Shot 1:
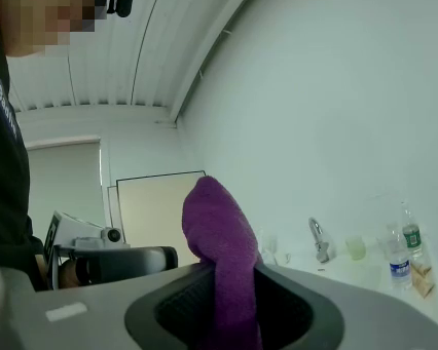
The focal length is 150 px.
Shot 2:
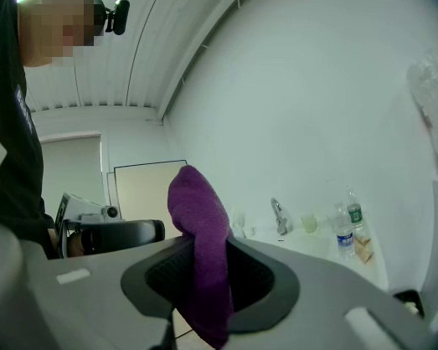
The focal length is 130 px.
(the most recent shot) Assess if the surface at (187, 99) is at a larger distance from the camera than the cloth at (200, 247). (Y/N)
Y.
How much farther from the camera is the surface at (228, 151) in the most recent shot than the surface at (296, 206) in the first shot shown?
27.7 centimeters.
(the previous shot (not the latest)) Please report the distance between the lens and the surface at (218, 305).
~7.9 centimeters.
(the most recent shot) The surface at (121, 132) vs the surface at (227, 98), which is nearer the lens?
The surface at (227, 98).
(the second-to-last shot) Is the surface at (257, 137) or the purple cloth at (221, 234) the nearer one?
The purple cloth at (221, 234).
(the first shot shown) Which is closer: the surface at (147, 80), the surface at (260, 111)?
The surface at (260, 111).
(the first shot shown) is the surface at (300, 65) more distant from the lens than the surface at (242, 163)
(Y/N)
N.
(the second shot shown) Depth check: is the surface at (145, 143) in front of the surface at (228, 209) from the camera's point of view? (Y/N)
N.
